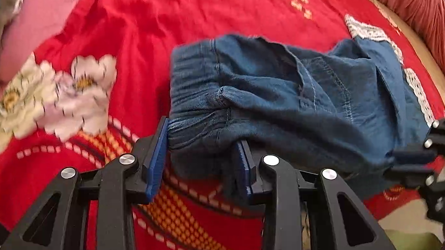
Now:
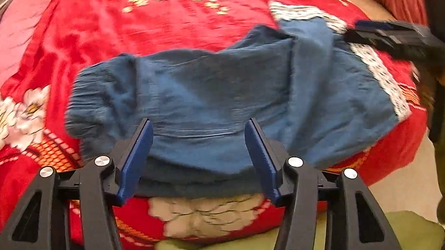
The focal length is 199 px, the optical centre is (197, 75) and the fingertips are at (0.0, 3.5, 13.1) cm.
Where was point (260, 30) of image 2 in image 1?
[349, 45]
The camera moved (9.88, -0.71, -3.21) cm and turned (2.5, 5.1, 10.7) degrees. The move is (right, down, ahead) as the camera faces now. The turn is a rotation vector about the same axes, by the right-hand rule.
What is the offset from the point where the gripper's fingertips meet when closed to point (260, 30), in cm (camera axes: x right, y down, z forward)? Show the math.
In image 1: (349, 45)
Lens distortion: too large to triangulate
Estimated depth ≈ 29.2 cm
Right of the camera ≈ 9.8 cm
Down from the camera ≈ -6.8 cm
From the fingertips = (right, down, depth) - fingertips = (9.8, -6.8, 29.2) - (0.0, 3.5, 13.1) = (9.8, -10.3, 16.1) cm
If I closed now, would that point be between the fingertips? no
